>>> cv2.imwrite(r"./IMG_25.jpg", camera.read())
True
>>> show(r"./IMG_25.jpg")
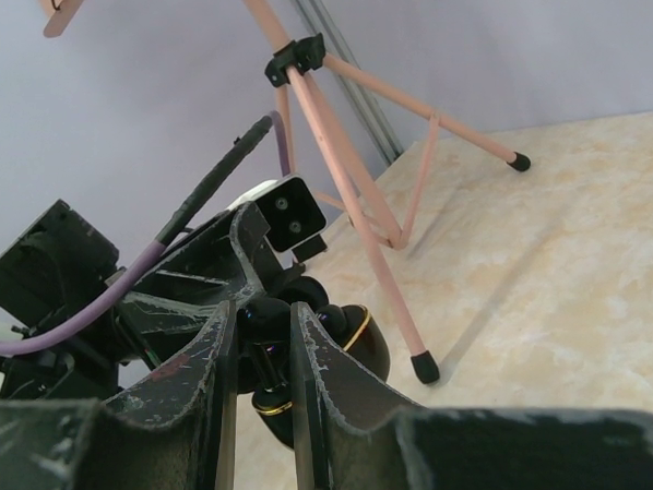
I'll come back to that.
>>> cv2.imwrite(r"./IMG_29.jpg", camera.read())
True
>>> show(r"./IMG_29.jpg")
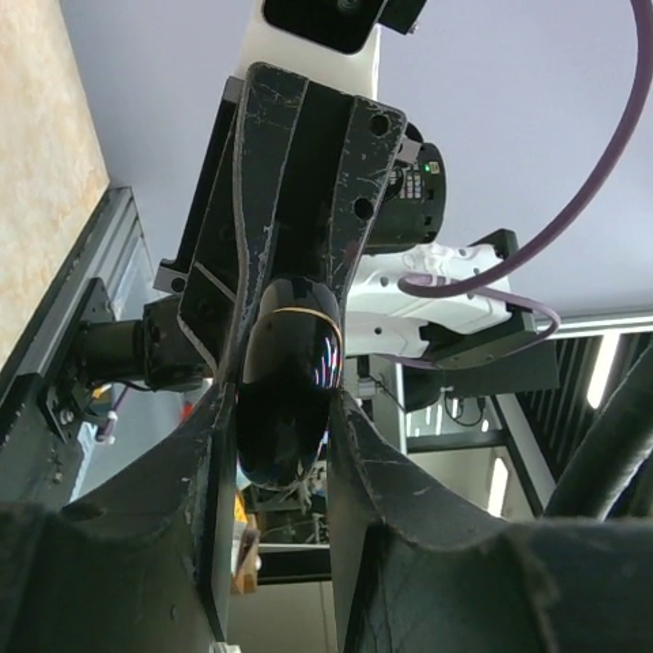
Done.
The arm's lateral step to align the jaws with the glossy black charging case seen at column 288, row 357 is 0.1 inches to the right.
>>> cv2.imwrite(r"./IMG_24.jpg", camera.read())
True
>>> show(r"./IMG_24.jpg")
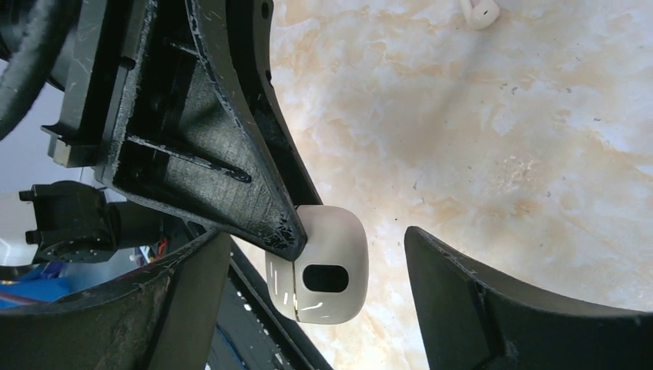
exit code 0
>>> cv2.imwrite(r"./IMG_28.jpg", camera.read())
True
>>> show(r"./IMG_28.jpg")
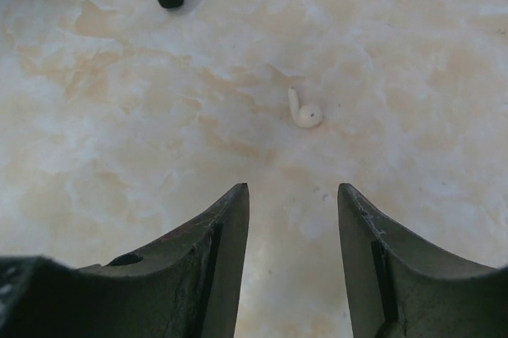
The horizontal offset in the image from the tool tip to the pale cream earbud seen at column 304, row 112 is 0.2 inches to the right.
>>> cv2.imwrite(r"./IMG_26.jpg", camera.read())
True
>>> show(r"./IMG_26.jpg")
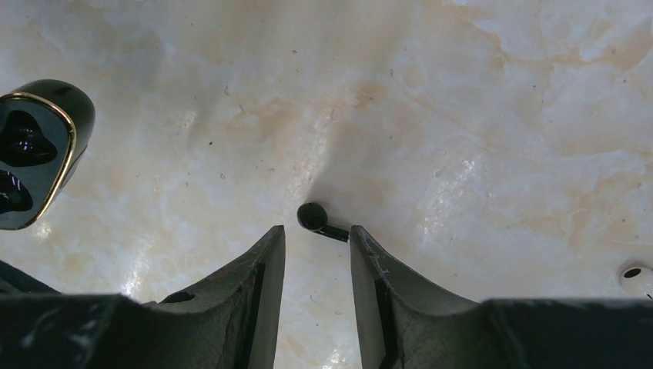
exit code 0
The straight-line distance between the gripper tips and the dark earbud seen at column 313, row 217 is 1.0 inches.
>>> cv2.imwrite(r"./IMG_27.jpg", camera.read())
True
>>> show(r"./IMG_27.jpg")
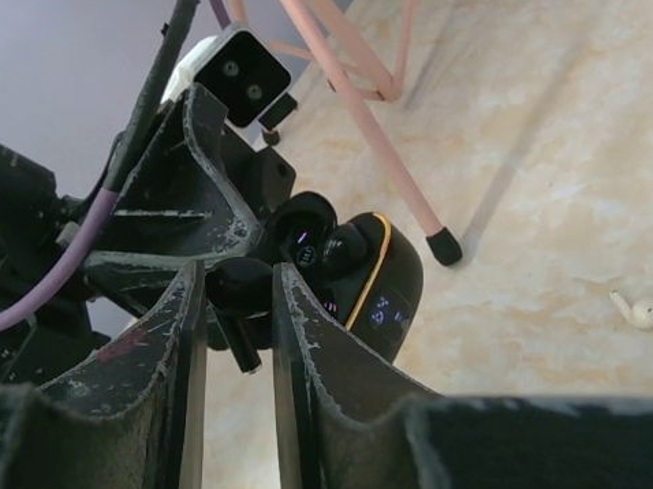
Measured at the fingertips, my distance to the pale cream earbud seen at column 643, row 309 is 11.1 inches.
